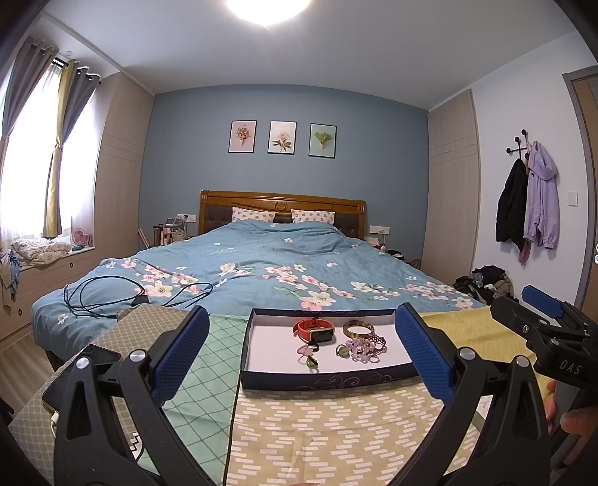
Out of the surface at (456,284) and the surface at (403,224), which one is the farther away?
Probably the surface at (403,224).
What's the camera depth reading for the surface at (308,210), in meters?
The surface at (308,210) sits about 2.43 metres away.
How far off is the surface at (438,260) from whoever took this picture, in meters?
Approximately 2.31 metres.
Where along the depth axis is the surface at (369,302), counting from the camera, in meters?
Approximately 0.76 metres.
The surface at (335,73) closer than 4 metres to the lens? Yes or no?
Yes
